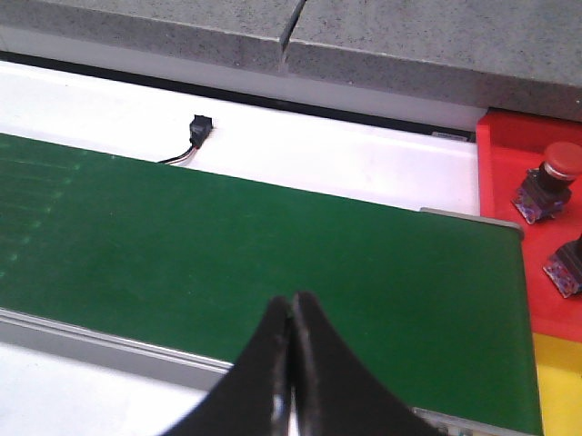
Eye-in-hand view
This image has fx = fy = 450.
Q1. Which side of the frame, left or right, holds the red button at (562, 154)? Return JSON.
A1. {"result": "right"}

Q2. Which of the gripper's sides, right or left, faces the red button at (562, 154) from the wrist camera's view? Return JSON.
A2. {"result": "right"}

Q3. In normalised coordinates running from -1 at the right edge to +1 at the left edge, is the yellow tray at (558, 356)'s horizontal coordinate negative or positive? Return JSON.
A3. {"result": "negative"}

